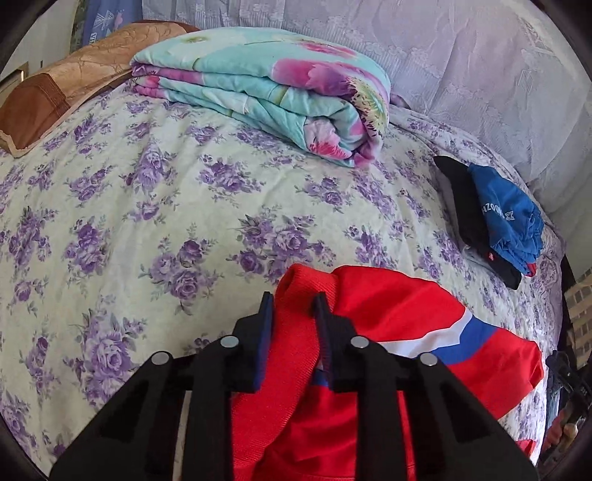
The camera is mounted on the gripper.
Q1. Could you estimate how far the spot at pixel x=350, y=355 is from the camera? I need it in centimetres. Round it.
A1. About 7 cm.

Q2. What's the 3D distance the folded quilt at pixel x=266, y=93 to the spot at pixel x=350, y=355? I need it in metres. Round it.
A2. About 0.29 m.

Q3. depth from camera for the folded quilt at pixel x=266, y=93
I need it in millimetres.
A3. About 239 mm.

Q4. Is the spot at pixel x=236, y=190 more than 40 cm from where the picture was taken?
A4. Nope.

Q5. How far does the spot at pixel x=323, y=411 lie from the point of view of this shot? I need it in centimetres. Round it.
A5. About 11 cm.

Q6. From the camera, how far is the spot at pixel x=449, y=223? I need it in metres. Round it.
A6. About 0.33 m.

